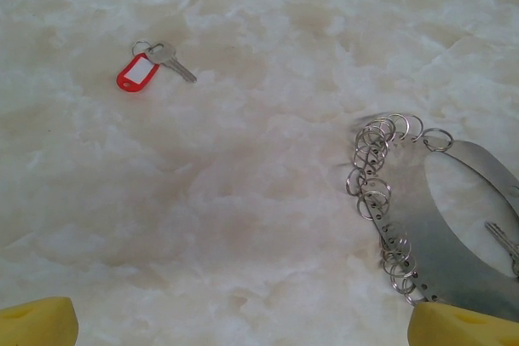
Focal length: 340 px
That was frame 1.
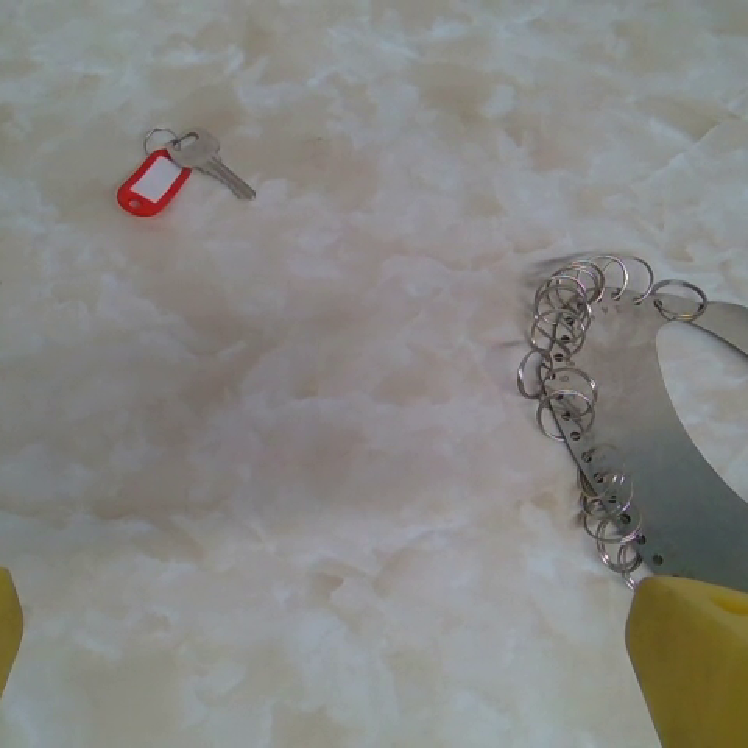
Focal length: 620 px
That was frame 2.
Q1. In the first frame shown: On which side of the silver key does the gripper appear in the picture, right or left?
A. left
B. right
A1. B.

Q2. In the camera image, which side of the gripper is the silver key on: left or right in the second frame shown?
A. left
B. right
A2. A.

